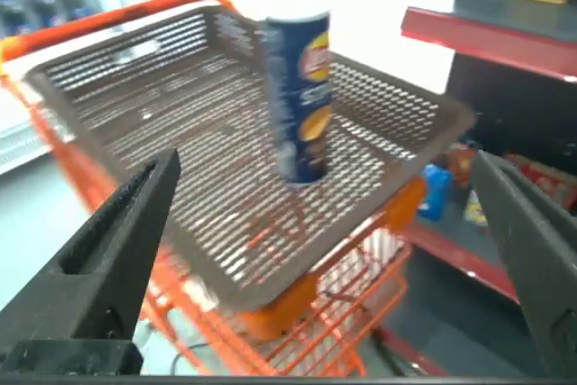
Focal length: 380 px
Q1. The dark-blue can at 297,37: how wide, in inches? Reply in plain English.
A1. A gripper closing on the dark-blue can at 297,37 needs an opening of about 2.6 inches.

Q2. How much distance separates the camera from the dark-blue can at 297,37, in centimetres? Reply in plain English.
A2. The dark-blue can at 297,37 is at a depth of 32.7 centimetres.

